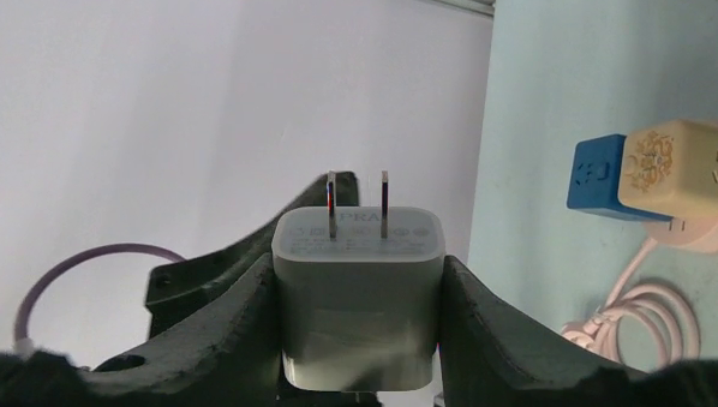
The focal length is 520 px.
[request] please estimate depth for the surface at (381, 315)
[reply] approx. 12.7 cm
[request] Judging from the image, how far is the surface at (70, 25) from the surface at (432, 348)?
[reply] approx. 92.7 cm
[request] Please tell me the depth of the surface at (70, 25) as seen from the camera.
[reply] approx. 84.7 cm
